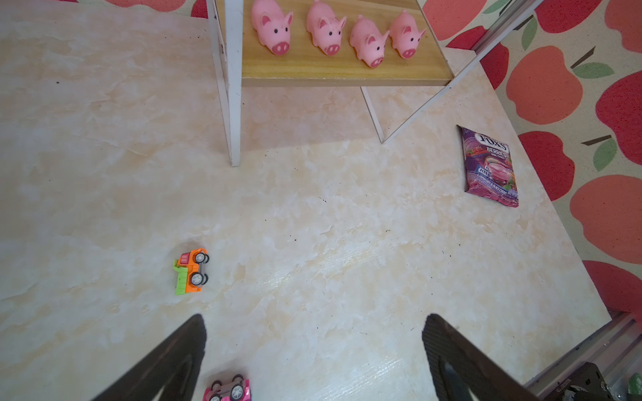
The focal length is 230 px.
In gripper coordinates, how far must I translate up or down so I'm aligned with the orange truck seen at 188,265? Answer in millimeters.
down 98

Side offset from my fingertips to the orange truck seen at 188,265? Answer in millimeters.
left 147

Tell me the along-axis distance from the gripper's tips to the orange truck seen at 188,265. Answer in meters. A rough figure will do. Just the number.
0.14

